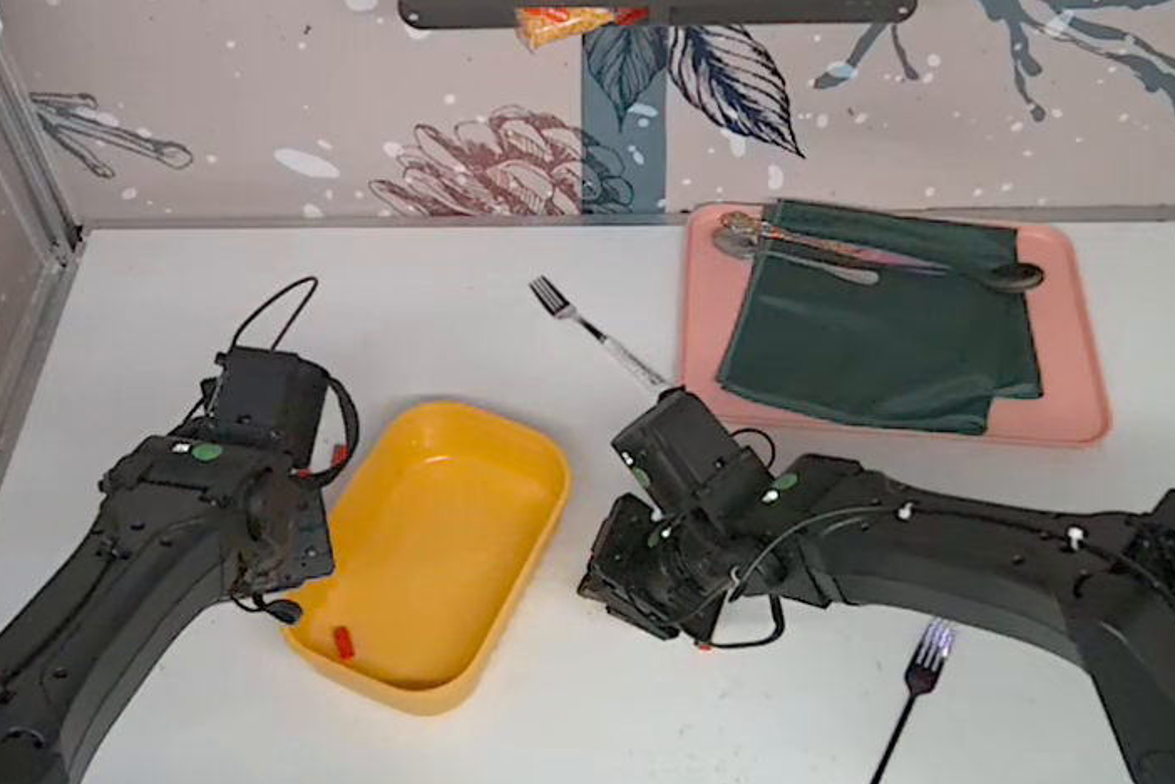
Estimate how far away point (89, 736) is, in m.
0.498
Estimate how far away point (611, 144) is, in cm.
122.9
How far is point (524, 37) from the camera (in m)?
0.917
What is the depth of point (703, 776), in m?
0.877
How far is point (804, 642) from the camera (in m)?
0.946
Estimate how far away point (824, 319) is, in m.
1.145
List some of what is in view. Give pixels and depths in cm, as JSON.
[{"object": "pink plastic tray", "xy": [1070, 329], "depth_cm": 113.3}, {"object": "purple black fork", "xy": [939, 645], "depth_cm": 92.9}, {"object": "dark spoon on cloth", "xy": [812, 250], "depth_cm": 120.9}, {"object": "dark green cloth", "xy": [928, 354], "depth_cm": 112.4}, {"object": "silver fork", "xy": [546, 295], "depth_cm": 116.6}]
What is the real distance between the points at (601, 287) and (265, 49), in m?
0.387
